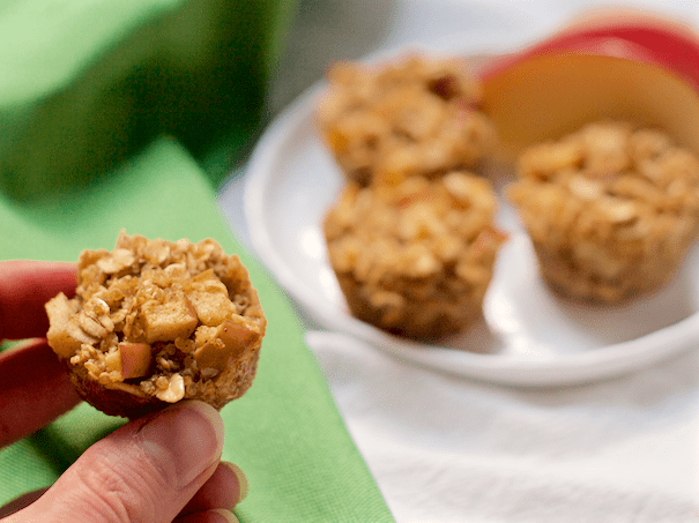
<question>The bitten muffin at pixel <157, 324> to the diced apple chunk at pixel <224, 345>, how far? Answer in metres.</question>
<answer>About 0.014 m, straight-line.</answer>
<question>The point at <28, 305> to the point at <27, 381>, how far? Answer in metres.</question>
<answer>About 0.020 m, straight-line.</answer>
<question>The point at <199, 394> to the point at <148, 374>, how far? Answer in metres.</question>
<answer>About 0.011 m, straight-line.</answer>
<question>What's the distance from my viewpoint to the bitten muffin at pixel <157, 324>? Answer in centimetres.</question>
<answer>I'd say 22.8 cm.</answer>
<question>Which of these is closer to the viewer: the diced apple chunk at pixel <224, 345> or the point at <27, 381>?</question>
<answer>That would be the diced apple chunk at pixel <224, 345>.</answer>
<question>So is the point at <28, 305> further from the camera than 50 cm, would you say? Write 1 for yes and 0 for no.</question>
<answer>0</answer>
